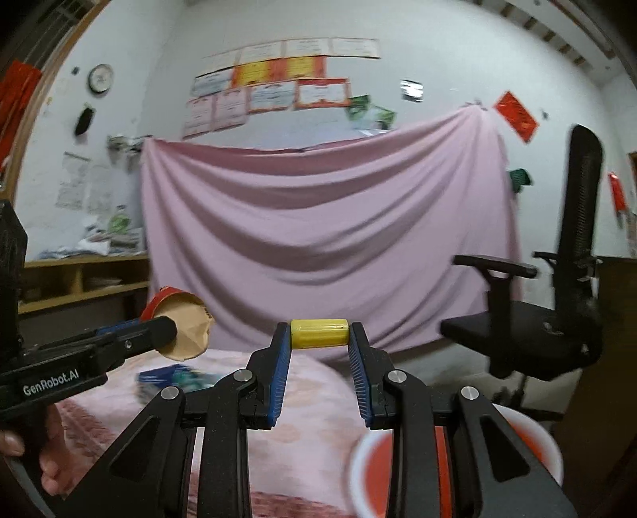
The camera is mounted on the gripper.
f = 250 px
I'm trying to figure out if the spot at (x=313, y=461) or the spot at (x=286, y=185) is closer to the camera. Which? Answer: The spot at (x=313, y=461)
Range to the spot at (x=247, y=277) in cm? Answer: 102.9cm
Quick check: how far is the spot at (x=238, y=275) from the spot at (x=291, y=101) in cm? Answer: 91.7cm
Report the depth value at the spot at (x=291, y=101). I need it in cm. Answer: 105.1cm
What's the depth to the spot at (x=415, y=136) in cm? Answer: 98.6cm
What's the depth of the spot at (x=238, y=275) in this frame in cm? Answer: 102.6cm
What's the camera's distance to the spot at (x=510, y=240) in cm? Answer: 94.1cm
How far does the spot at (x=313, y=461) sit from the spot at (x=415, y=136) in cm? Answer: 124.0cm
